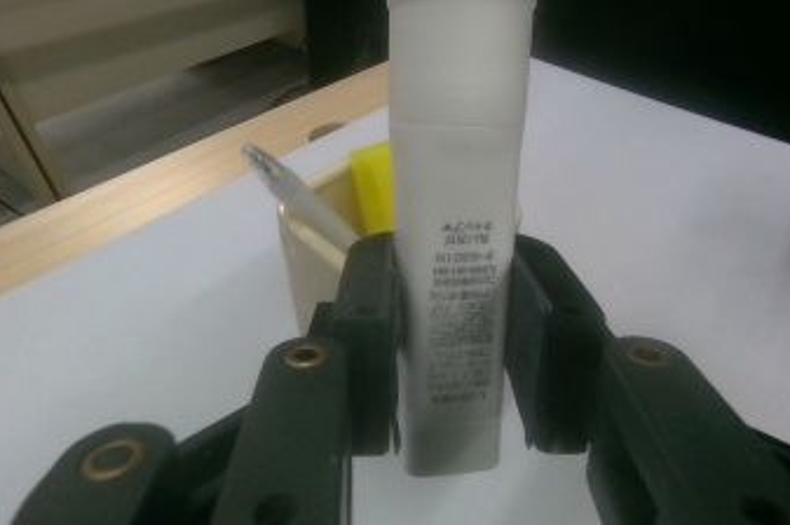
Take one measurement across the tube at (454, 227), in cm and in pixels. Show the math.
Real size ~ 2.1 cm
Opposite edges: (397, 227), (516, 227)
Size in pixels = 516 - 397 = 119 px
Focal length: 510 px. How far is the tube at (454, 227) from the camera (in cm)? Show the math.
Distance from the camera = focal length * real size / size in pixels = 510 * 2.1 / 119 = 9.0 cm
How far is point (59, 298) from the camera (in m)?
0.31
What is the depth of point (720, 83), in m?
0.71
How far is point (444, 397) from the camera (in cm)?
9.7
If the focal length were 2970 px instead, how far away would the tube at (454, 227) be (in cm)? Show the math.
Distance from the camera = focal length * real size / size in pixels = 2970 * 2.1 / 119 = 52.4 cm
